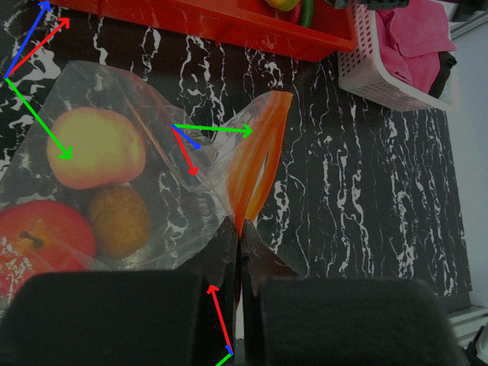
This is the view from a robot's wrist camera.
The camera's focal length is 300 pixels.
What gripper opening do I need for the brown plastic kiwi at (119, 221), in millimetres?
Approx. 54 millimeters.
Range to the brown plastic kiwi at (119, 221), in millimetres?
Approx. 284 millimeters.
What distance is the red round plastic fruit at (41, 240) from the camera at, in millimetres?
Approx. 246 millimeters.
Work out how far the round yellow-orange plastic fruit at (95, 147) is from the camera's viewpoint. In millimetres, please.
Approx. 287 millimeters.
